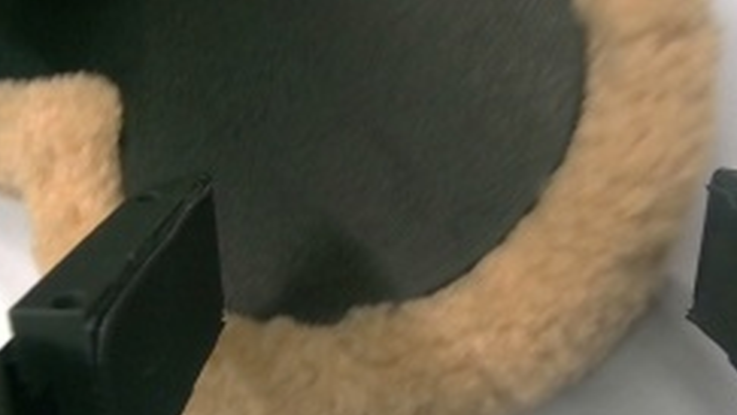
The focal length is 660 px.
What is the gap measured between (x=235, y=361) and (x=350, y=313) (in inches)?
0.75

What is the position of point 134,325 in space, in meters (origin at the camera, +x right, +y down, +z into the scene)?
(-0.024, 0.012, 0.069)

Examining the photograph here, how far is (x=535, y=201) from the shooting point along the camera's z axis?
0.103m

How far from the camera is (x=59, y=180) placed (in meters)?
0.128

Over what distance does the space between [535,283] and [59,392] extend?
64mm

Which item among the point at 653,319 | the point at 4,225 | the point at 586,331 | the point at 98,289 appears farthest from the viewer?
the point at 4,225

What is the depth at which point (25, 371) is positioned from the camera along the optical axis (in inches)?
2.53

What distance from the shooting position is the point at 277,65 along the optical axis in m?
0.127

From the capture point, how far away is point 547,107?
10.7 cm

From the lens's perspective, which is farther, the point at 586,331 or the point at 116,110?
the point at 116,110

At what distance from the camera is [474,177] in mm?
108

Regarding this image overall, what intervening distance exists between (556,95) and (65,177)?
0.303 ft

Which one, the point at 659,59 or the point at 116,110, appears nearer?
the point at 659,59

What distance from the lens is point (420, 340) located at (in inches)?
3.95

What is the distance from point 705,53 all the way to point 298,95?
0.070 meters

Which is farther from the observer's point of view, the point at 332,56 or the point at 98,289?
the point at 332,56

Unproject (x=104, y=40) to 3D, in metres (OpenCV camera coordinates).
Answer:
(-0.058, -0.037, 0.145)

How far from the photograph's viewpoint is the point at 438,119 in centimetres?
11.3

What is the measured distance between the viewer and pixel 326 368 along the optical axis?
0.339ft

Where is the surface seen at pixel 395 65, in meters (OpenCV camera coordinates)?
(0.005, -0.026, 0.119)

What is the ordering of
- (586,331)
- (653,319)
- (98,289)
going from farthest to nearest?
(653,319) → (586,331) → (98,289)

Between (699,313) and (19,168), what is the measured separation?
12.5 centimetres
